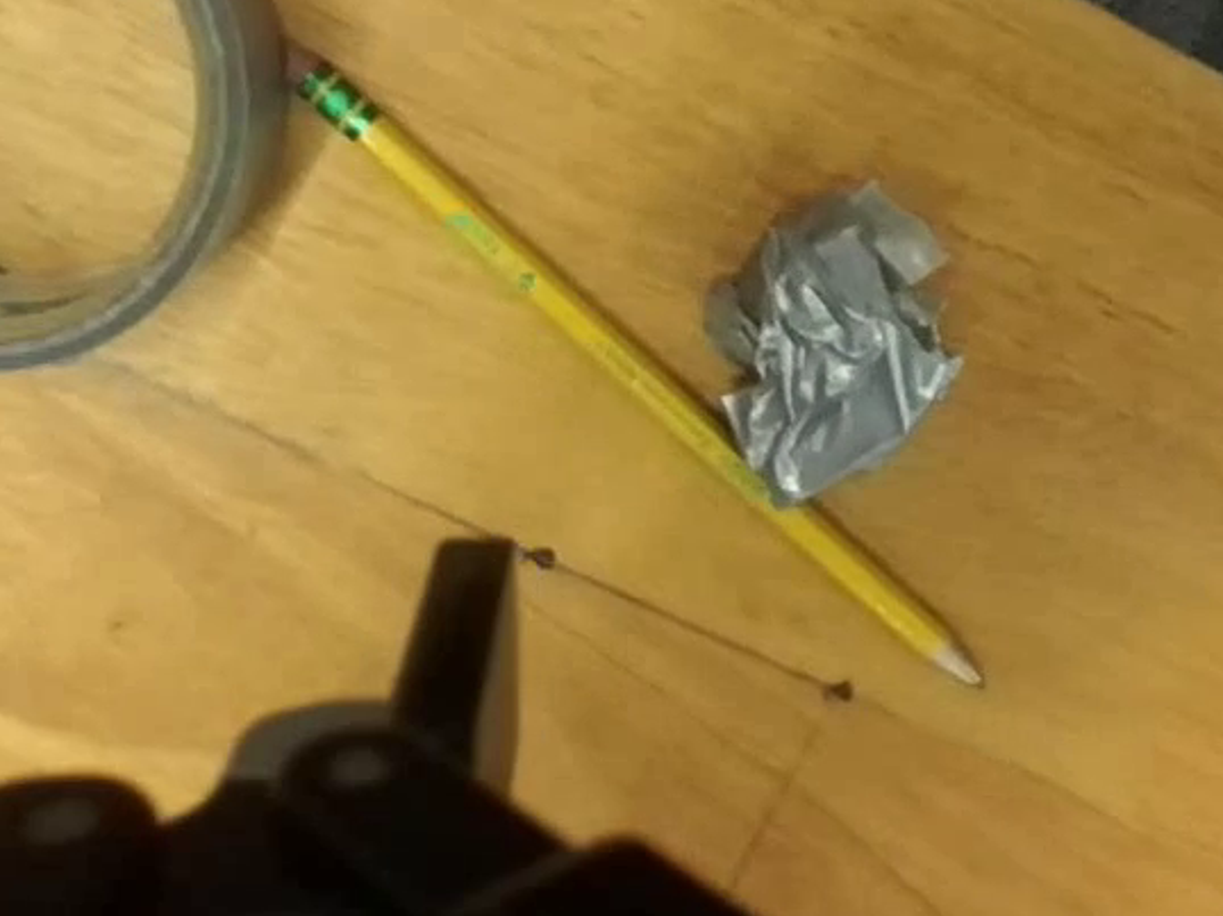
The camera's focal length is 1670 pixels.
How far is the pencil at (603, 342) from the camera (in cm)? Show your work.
Physical span: about 18.1 cm
Opposite edges: (296, 63), (981, 686)
Span in the image = sqrt((981 - 296)^2 + (686 - 63)^2) = 926 px
Distance from the camera = focal length * physical span / span in the image = 1670 * 18.1 / 926 = 32.6 cm
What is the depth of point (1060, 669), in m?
0.343
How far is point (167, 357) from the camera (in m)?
0.313
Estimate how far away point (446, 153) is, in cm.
30.8
